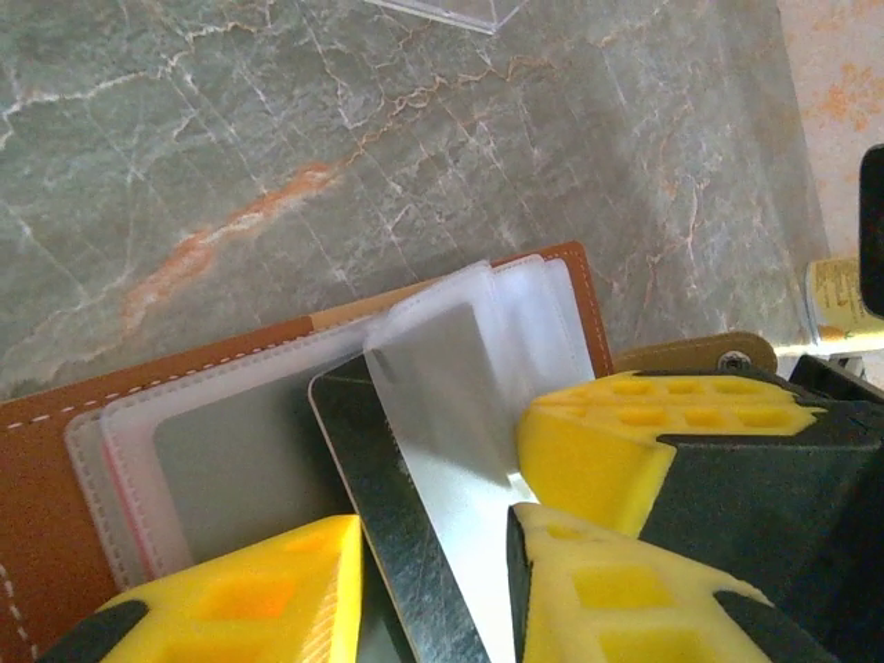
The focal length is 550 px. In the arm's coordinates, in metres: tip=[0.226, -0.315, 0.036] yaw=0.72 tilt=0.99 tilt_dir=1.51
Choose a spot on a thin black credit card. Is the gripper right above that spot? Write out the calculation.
Thin black credit card: pixel (362, 456)
Spot straight below the gripper: (396, 526)
Gap right in the picture ≈ -0.008 m
Gap up in the picture ≈ 0.014 m
Picture right, in the arm's axes = (cos(yaw), sin(yaw)) = (cos(0.72), sin(0.72)) = (0.752, 0.659)
Picture up, in the arm's axes = (-sin(yaw), cos(yaw)) = (-0.659, 0.752)
Move = gap right × picture right + gap up × picture up = -0.008 × (0.752, 0.659) + 0.014 × (-0.659, 0.752) = (-0.015, 0.005) m
New position = tip + move = (0.226, -0.315) + (-0.015, 0.005) = (0.211, -0.310) m
Length of the move = √((-0.015)² + 0.005²) = 0.016 m
Lined up (within 0.02 m)? 0.016 < 0.02, so yes
